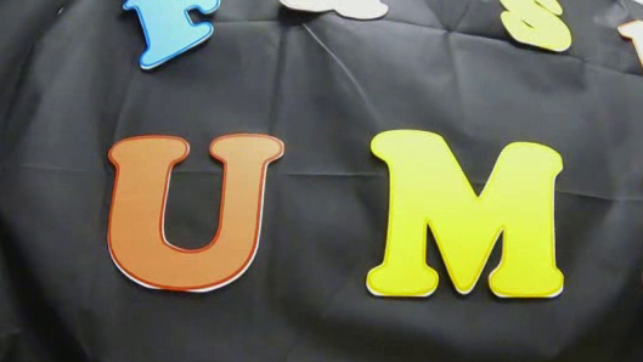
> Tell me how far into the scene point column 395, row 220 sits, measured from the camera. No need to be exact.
It's about 23 in away.
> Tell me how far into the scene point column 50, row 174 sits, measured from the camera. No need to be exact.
It's about 24 in away.
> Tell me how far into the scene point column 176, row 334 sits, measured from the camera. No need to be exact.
It's about 21 in away.
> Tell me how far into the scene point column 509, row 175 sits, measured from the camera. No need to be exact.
It's about 25 in away.
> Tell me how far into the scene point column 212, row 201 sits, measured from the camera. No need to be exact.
It's about 25 in away.
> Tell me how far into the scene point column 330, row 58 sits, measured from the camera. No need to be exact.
It's about 28 in away.
